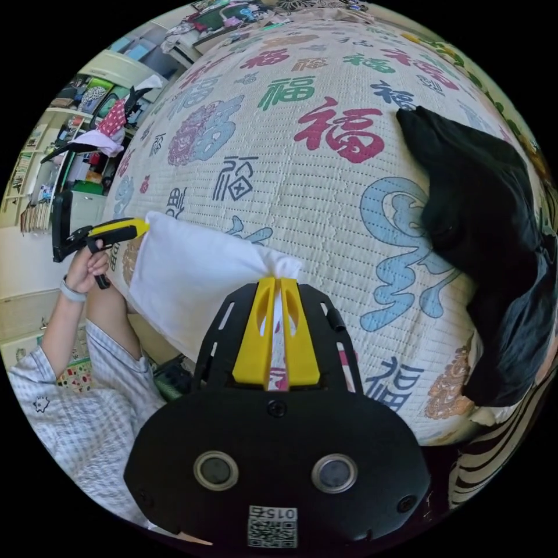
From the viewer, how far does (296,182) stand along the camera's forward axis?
162 millimetres

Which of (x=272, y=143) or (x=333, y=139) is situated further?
(x=272, y=143)

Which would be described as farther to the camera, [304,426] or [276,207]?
[276,207]

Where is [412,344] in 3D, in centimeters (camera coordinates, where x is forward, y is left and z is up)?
(13.9, -14.9, -6.9)

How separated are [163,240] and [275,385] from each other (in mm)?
289

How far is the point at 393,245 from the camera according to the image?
0.449 ft

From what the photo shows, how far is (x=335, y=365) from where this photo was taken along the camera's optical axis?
6.1cm

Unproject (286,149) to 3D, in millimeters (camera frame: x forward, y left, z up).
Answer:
(159, -9, 160)

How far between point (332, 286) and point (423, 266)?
10.4 cm

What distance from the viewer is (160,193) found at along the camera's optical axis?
0.782ft

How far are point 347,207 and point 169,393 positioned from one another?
0.522m

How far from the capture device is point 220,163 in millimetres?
189

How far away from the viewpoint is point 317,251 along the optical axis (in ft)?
0.536

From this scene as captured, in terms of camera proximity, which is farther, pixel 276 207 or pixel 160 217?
pixel 160 217

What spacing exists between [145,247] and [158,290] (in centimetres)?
9.3

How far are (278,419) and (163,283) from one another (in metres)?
0.286

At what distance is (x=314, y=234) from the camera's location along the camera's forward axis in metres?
0.163

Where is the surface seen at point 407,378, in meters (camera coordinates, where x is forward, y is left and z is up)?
(0.140, -0.155, -0.116)

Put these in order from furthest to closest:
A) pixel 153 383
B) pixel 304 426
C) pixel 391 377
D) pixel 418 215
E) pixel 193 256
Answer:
1. pixel 153 383
2. pixel 193 256
3. pixel 391 377
4. pixel 418 215
5. pixel 304 426

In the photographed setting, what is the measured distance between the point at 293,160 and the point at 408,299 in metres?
0.200

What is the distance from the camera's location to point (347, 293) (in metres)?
0.156

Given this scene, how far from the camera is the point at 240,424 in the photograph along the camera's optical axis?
3.9 centimetres

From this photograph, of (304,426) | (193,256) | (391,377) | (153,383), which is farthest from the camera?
(153,383)
